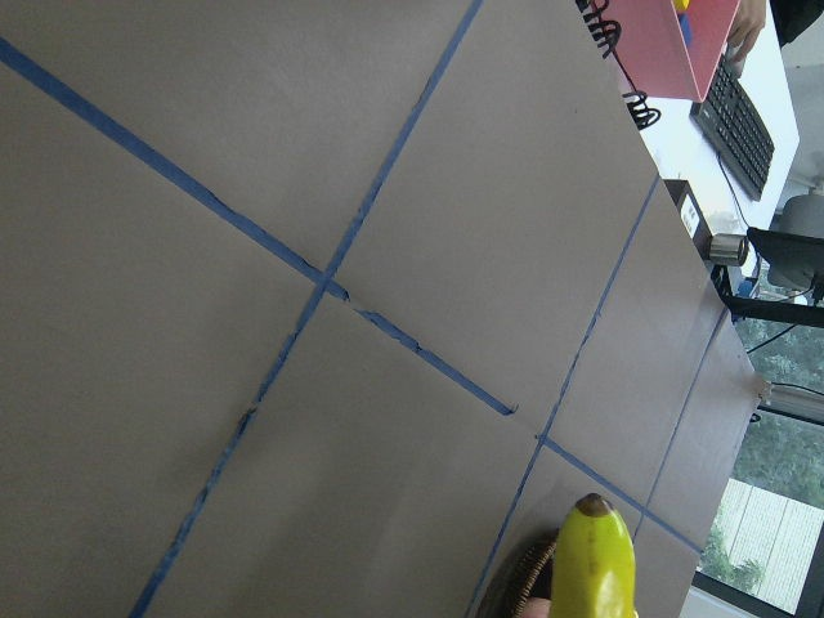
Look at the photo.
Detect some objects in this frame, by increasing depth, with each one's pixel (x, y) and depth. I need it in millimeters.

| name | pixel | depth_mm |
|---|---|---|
| pink box | [653, 50] | 794 |
| black keyboard | [726, 117] | 1170 |

